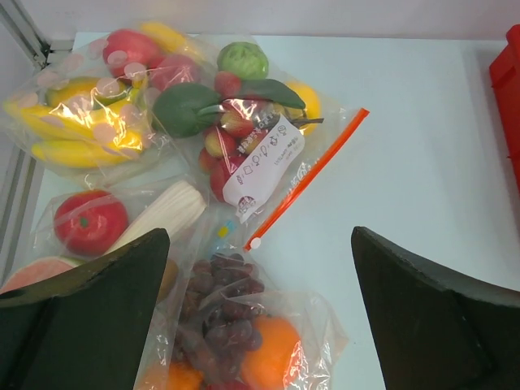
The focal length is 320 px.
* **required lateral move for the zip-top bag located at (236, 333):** left
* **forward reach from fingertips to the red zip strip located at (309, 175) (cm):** 21
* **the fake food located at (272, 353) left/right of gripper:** right
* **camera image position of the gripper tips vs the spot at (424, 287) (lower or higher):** higher
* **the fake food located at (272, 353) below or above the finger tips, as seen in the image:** below
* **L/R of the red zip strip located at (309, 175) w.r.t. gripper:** right
